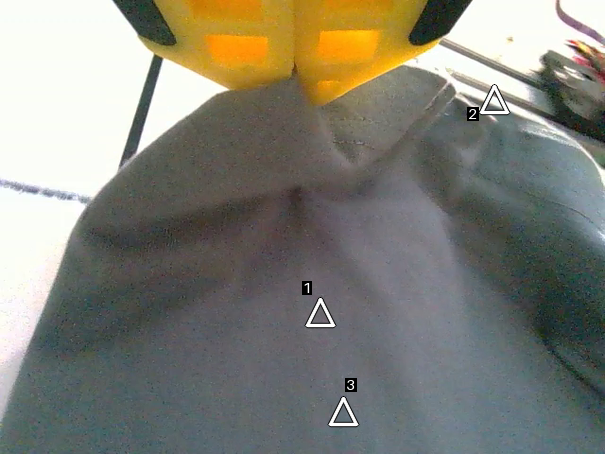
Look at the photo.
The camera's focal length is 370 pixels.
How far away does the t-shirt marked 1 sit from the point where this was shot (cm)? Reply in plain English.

In camera coordinates, the t-shirt marked 1 has a depth of 12.9 cm.

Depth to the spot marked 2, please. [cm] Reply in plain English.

Seen from the camera, the spot marked 2 lies at a depth of 22.6 cm.

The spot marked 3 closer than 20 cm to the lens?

Yes.

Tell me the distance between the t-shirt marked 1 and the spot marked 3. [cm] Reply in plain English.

As the crow flies, the t-shirt marked 1 to the spot marked 3 is 3.2 cm.

